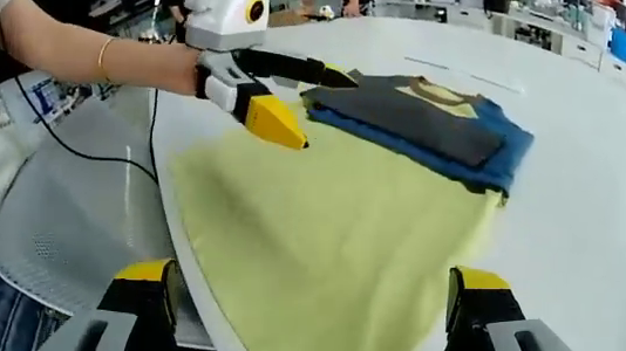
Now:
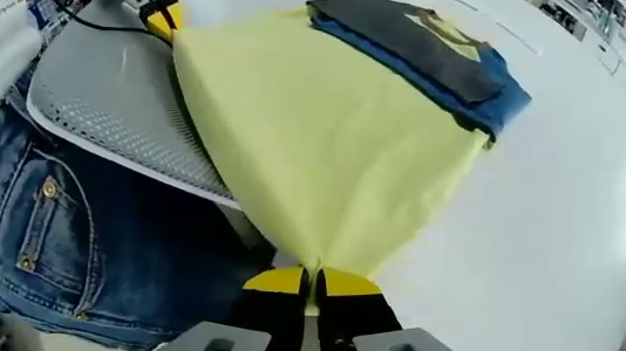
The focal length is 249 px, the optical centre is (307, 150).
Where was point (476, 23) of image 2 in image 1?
[455, 84]
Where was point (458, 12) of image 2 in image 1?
[435, 76]
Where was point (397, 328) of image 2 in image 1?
on the gripper
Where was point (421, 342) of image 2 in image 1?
on the gripper
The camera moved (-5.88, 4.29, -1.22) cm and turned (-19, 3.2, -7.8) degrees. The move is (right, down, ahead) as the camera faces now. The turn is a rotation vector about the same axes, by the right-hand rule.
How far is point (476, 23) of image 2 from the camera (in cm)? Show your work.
Match in image 1: (455, 84)
Lens distortion: too large to triangulate
Estimated depth ≈ 35.5 cm
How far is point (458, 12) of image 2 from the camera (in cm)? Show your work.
Match in image 1: (435, 76)
Lens distortion: too large to triangulate
Estimated depth ≈ 38.3 cm
